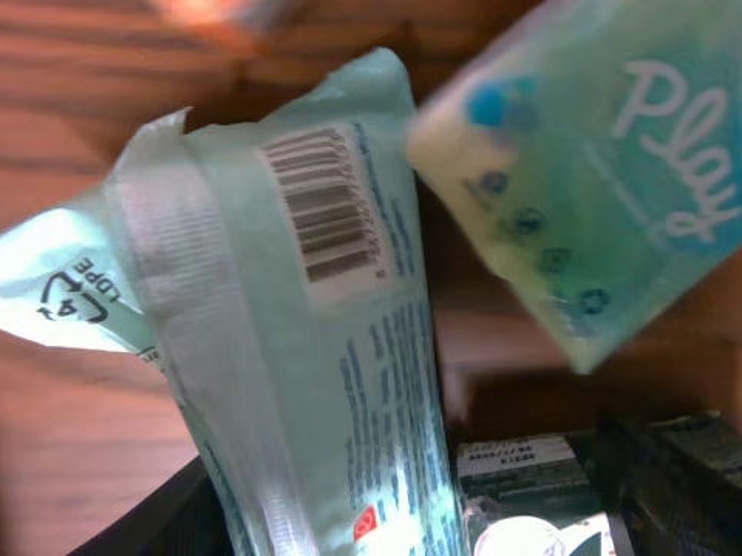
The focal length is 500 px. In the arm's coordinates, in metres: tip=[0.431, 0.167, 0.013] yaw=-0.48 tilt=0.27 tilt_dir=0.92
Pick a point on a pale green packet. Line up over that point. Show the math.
Pale green packet: pixel (249, 216)
Where the gripper would land: (410, 413)
Error right in the picture ≈ -0.024 m
Error up in the picture ≈ 0.046 m
Picture right, in the arm's axes = (cos(yaw), sin(yaw)) = (cos(-0.48), sin(-0.48)) = (0.887, -0.462)
Picture up, in the arm's axes = (-sin(yaw), cos(yaw)) = (0.462, 0.887)
Move = error right · picture right + error up · picture up = -0.024 · (0.887, -0.462) + 0.046 · (0.462, 0.887) = (0.000, 0.052) m
Goal = tip + move = (0.431, 0.167) + (0.000, 0.052) = (0.431, 0.219) m
Distance to move = √(0.000² + 0.052²) = 0.052 m
Lined up already (within 0.02 m)? 0.052 ≥ 0.02, so no
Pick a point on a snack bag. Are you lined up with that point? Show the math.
Snack bag: pixel (643, 124)
Where the gripper would land: (410, 413)
Error right in the picture ≈ 0.037 m
Error up in the picture ≈ 0.061 m
Picture right, in the arm's axes = (cos(yaw), sin(yaw)) = (cos(-0.48), sin(-0.48)) = (0.887, -0.462)
Picture up, in the arm's axes = (-sin(yaw), cos(yaw)) = (0.462, 0.887)
Move = error right · picture right + error up · picture up = 0.037 · (0.887, -0.462) + 0.061 · (0.462, 0.887) = (0.061, 0.037) m
Goal = tip + move = (0.431, 0.167) + (0.061, 0.037) = (0.492, 0.204) m
Distance to move = √(0.061² + 0.037²) = 0.071 m
Lined up (within 0.02 m)? 0.071 ≥ 0.02, so no
